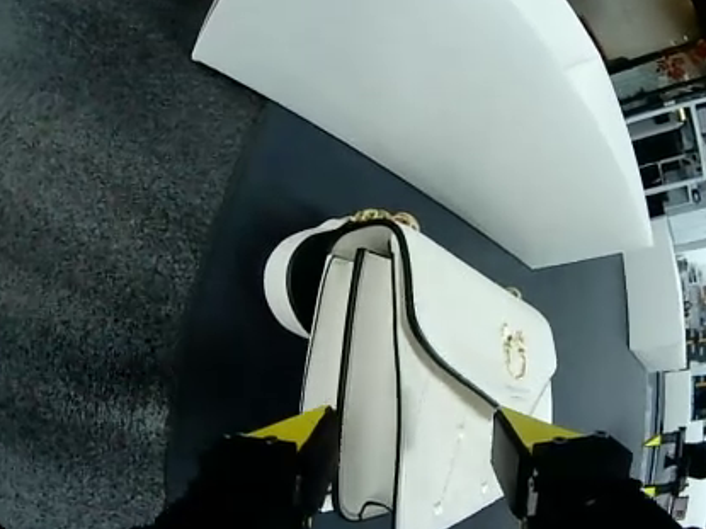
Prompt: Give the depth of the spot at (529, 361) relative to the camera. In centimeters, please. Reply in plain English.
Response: The camera sees the spot at (529, 361) at a depth of 20.1 centimeters.

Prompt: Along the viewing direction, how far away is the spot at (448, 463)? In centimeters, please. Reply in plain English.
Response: The camera sees the spot at (448, 463) at a depth of 13.2 centimeters.

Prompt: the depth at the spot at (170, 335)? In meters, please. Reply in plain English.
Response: The estimated depth of the spot at (170, 335) from the camera is 0.153 meters.

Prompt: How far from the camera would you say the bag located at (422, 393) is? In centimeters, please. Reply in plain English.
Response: From where the picture was taken, the bag located at (422, 393) is about 12.9 centimeters away.

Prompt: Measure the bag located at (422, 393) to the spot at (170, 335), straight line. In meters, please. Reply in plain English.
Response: The real-world distance between the bag located at (422, 393) and the spot at (170, 335) is approximately 0.117 meters.

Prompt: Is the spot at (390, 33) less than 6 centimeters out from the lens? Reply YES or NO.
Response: NO

